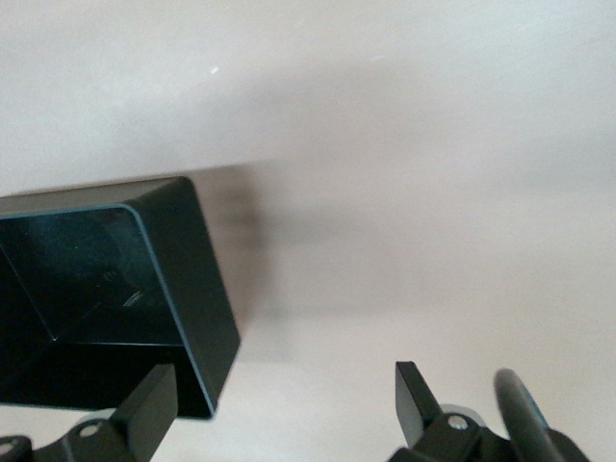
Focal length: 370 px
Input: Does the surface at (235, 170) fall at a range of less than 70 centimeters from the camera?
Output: Yes.
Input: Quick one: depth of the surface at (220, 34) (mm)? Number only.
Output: 318
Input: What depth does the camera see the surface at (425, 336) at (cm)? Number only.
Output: 40.2
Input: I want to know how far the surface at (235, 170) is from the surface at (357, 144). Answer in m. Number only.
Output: 0.123
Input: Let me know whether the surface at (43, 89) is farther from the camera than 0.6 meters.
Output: No.
